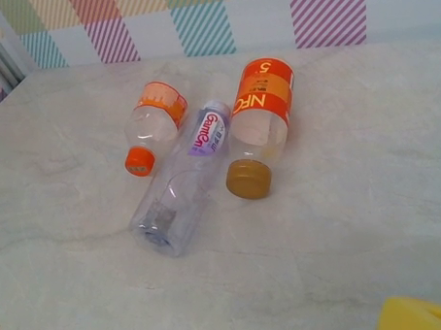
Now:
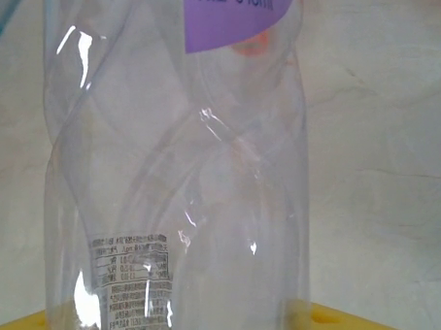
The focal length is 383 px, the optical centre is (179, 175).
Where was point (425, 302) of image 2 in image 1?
out of view
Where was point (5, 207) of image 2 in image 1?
out of view
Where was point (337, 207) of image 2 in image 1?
[187, 275]
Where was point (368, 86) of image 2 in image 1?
[212, 199]
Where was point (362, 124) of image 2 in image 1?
[207, 222]
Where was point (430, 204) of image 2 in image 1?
[241, 270]
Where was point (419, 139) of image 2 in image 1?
[238, 230]
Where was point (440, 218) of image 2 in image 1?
[246, 278]
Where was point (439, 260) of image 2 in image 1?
[244, 305]
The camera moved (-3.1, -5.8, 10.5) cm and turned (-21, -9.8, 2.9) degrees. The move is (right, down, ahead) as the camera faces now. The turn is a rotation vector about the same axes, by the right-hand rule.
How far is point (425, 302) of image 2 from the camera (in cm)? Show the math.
In image 1: out of view, so can't triangulate
Estimated depth ≈ 19.5 cm
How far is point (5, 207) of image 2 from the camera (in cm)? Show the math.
In image 1: out of view, so can't triangulate
Estimated depth ≈ 40.2 cm
